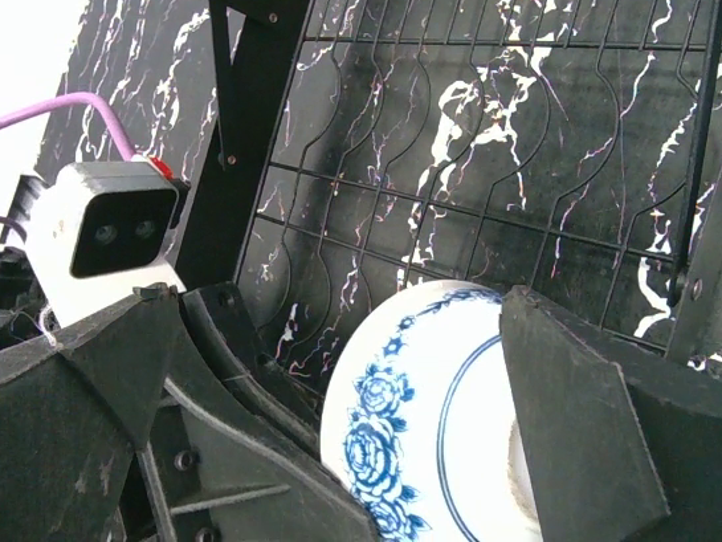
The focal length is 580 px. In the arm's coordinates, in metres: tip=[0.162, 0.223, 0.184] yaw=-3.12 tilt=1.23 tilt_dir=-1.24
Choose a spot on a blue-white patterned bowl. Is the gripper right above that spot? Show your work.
Blue-white patterned bowl: at (420, 443)
Going straight down, the gripper lands at: (453, 313)
Offset right in the picture ≈ -0.006 m
Offset up in the picture ≈ -0.041 m
Picture right, in the arm's axes = (cos(yaw), sin(yaw)) = (cos(-3.12), sin(-3.12)) = (-1.000, -0.022)
Picture up, in the arm's axes = (-sin(yaw), cos(yaw)) = (0.022, -1.000)
Move = offset right * picture right + offset up * picture up = -0.006 * (-1.000, -0.022) + (-0.041) * (0.022, -1.000) = (0.005, 0.041) m
Goal = tip + move = (0.162, 0.223) + (0.005, 0.041) = (0.167, 0.264) m
Distance to move = sqrt(0.005^2 + 0.041^2) = 0.041 m
Lined up (within 0.02 m)? 0.041 >= 0.02, so no
